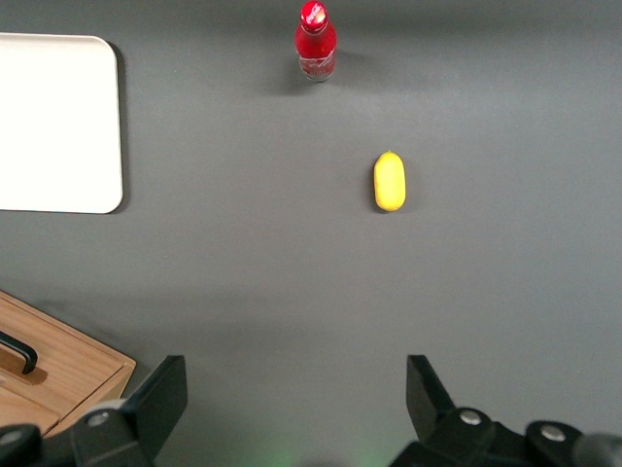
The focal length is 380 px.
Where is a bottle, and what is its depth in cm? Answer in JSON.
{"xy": [317, 40], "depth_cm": 41.8}
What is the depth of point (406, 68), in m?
0.558
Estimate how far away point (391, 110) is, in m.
0.568
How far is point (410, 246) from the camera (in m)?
0.601
